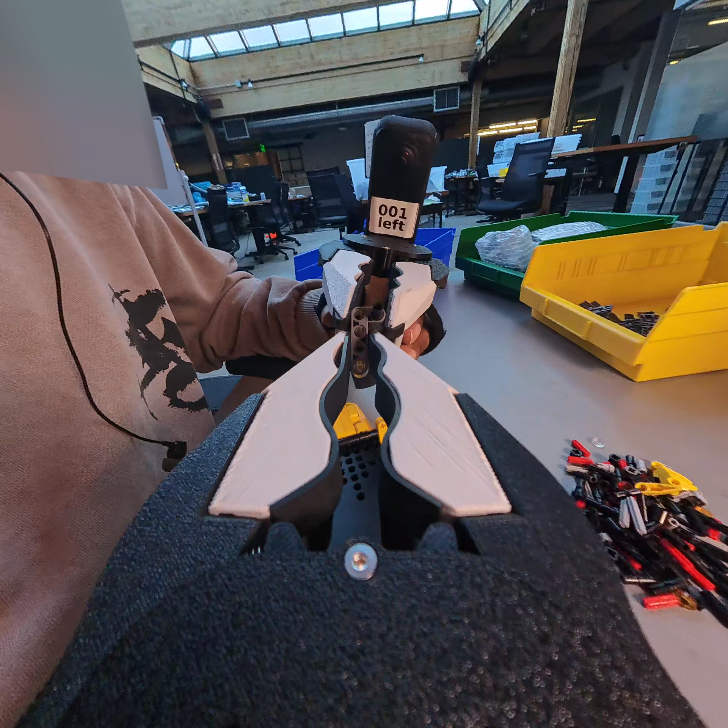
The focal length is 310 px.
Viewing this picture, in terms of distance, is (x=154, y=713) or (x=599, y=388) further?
(x=599, y=388)

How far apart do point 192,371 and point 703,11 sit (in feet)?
22.592

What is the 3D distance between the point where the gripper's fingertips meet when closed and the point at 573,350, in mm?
341

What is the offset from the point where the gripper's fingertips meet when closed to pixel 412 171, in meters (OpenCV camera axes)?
(0.036, -0.128, 0.074)

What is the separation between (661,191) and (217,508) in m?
6.667

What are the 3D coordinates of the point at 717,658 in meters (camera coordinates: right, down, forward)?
(0.161, 0.134, 0.139)

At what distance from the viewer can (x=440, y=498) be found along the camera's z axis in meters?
0.066

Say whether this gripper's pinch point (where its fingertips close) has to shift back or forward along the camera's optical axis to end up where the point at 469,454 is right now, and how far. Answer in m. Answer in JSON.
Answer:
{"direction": "back", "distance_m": 0.077}

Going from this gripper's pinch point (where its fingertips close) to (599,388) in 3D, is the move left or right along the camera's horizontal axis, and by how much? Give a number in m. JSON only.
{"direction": "right", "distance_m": 0.237}

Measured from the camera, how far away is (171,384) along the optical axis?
0.260 metres

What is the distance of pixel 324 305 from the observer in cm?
32.5

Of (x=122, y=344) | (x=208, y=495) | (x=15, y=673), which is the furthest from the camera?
(x=122, y=344)

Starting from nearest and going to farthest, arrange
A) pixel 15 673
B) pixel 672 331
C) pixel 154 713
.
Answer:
pixel 154 713
pixel 15 673
pixel 672 331

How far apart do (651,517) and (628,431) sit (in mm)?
92

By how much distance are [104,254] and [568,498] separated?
0.323 metres

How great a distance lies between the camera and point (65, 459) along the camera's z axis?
165mm

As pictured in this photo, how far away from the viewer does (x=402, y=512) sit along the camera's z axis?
0.241ft

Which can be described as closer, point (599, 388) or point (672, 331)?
point (672, 331)

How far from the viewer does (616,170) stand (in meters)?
4.400

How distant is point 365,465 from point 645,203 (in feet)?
21.931

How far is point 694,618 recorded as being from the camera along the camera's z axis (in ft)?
0.496

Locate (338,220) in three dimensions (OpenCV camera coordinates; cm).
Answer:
(-32.8, -180.5, 385.3)

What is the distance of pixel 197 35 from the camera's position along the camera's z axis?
391.0 centimetres

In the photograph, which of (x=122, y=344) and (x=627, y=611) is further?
(x=122, y=344)

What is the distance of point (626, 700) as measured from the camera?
0.126 ft

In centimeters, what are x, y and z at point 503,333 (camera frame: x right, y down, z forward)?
(19.8, -4.3, 43.3)
